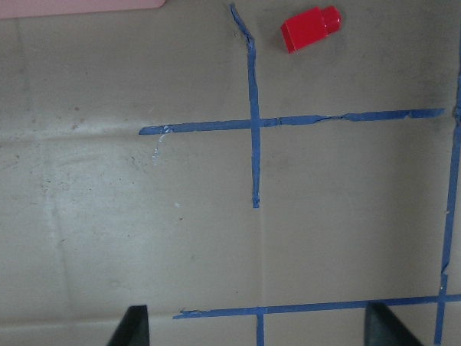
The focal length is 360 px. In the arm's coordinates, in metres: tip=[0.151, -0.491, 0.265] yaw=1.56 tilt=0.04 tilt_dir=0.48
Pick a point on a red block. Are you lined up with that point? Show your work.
Red block: pixel (314, 24)
Going straight down, the gripper lands at: (234, 198)
Gap right in the image ≈ 0.084 m
Gap up in the image ≈ 0.185 m
Image right, in the arm's axes = (cos(yaw), sin(yaw)) = (cos(1.56), sin(1.56)) = (0.011, 1.000)
Image up, in the arm's axes = (-sin(yaw), cos(yaw)) = (-1.000, 0.011)
Move = gap right × image right + gap up × image up = 0.084 × (0.011, 1.000) + 0.185 × (-1.000, 0.011) = (-0.184, 0.086) m
Target = tip + move = (0.151, -0.491) + (-0.184, 0.086) = (-0.033, -0.405) m
Distance to move = √((-0.184)² + 0.086²) = 0.203 m
Lined up (within 0.02 m)? 0.203 ≥ 0.02, so no
